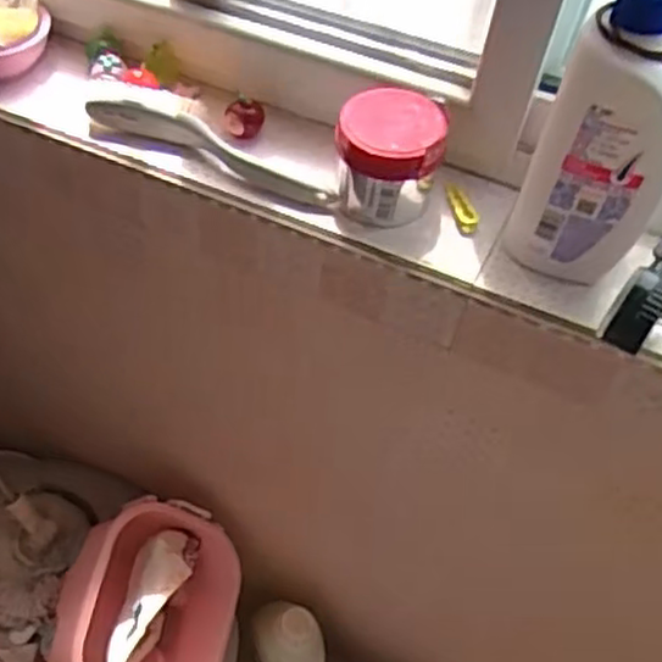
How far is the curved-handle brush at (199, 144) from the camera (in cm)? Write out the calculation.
Edges: (85, 101), (338, 197)
Physical size across the view ~ 23.1 cm
Apparent size = sqrt((338 - 85)**2 + (197 - 101)**2) = 271 px
Focal length ~ 840 px
Depth = focal length * physical size / apparent size = 840 * 23.1 / 271 = 71.6 cm
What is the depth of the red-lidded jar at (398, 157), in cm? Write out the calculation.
Edges: (389, 86), (389, 227)
Physical size across the view ~ 11.3 cm
Apparent size = 227 - 86 = 141 px
Depth = focal length * physical size / apparent size = 840 * 11.3 / 141 = 67.3 cm
